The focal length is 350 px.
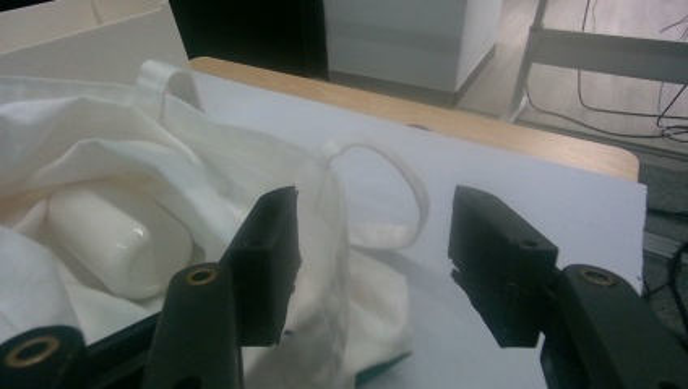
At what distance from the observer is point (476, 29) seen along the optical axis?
5.754 feet

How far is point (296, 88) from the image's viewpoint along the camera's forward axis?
1.970 feet

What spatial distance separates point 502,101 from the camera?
1.793 m

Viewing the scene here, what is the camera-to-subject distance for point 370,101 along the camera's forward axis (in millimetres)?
552

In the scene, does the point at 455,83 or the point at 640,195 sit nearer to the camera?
the point at 640,195

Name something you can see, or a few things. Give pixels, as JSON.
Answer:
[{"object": "white rounded plastic bottle", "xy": [122, 239]}]

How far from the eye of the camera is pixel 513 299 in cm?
7.1

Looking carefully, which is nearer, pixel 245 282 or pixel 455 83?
pixel 245 282

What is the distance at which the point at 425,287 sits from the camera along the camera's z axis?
0.271m

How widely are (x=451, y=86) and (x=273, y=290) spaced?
1.864m

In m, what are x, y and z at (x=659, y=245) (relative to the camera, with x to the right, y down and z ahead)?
(0.951, 0.155, 1.054)

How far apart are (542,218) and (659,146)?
1544 millimetres

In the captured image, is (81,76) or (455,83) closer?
(81,76)

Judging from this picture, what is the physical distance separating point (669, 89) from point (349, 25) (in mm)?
1569

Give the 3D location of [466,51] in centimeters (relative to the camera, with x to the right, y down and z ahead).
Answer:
(60.3, -70.1, 172.1)

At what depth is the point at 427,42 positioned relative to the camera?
1.684 meters

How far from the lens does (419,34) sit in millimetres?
1677

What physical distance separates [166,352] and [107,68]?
0.451m
